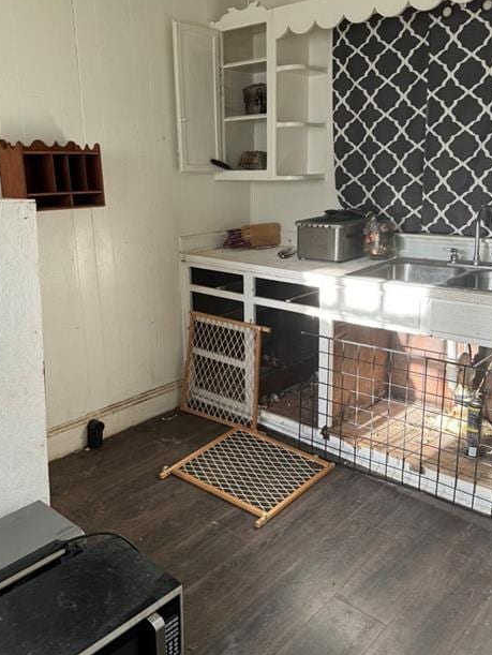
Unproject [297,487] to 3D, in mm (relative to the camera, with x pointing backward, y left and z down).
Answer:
(-2549, -222, 689)

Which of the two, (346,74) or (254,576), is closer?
(254,576)

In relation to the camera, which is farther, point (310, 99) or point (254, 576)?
point (310, 99)

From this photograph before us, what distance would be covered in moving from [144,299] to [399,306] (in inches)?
52.3

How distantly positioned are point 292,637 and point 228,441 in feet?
4.01

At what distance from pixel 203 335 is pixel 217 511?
1.10m

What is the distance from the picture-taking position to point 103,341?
9.56 feet

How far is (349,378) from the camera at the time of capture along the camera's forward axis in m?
2.96

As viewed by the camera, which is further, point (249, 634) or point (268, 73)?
point (268, 73)

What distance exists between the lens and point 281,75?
298 centimetres

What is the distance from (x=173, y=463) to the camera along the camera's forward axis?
278cm

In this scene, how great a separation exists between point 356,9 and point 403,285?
126 centimetres

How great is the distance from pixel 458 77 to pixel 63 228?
74.9 inches

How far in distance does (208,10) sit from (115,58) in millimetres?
708

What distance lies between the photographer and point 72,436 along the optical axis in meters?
2.86

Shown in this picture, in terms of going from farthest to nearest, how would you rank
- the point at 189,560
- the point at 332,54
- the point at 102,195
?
1. the point at 332,54
2. the point at 102,195
3. the point at 189,560

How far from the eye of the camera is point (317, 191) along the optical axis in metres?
3.27

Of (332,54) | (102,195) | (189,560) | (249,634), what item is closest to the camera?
(249,634)

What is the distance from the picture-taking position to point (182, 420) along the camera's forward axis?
126 inches

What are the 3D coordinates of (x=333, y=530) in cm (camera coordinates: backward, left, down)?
(-229, -34, 78)

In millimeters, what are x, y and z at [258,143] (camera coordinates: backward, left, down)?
(-3532, -78, -1122)

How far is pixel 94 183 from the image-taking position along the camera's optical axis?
2567 mm

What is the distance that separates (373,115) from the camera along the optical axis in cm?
290
